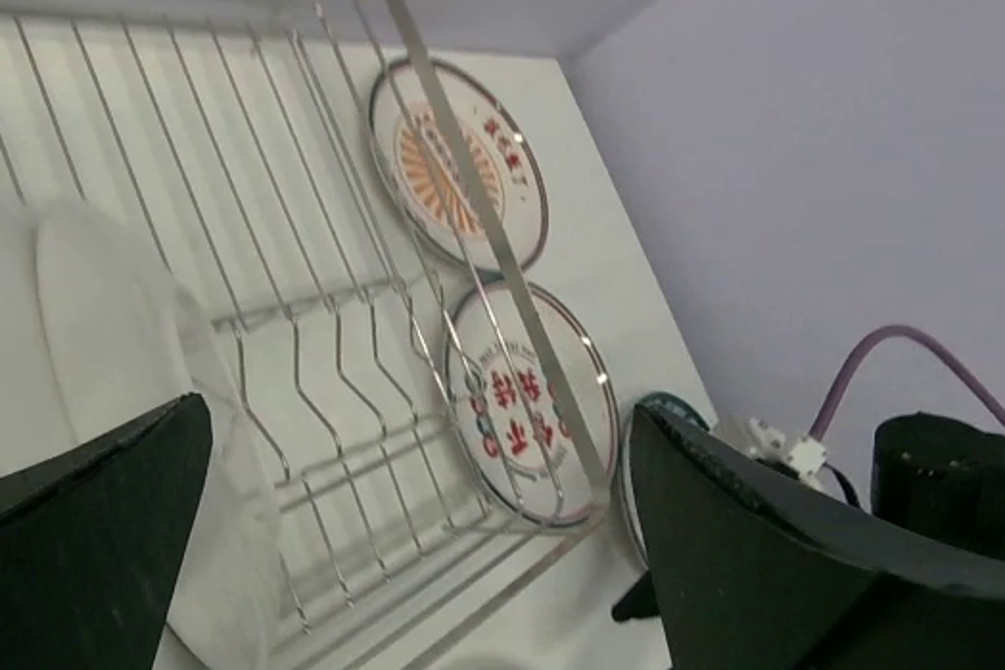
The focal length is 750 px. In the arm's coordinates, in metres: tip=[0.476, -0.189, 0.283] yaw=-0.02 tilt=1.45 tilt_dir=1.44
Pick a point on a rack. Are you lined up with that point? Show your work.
Rack: at (150, 43)
Where the gripper would land, going straight down: (22, 590)
Offset right in the image ≈ -0.018 m, after correcting for the viewing angle (in raw pixels, the point is right of the landing spot)
Offset up in the image ≈ 0.320 m
Image right, in the arm's axes = (cos(yaw), sin(yaw)) = (cos(-0.02), sin(-0.02)) = (1.000, -0.020)
Image up, in the arm's axes = (-sin(yaw), cos(yaw)) = (0.020, 1.000)
Move = offset right · image right + offset up · image up = -0.018 · (1.000, -0.020) + 0.320 · (0.020, 1.000) = (-0.012, 0.320) m
New position = tip + move = (0.476, -0.189) + (-0.012, 0.320) = (0.464, 0.131) m
Distance to move = √((-0.012)² + 0.320²) = 0.320 m
Lined up (within 0.02 m)? 0.320 ≥ 0.02, so no
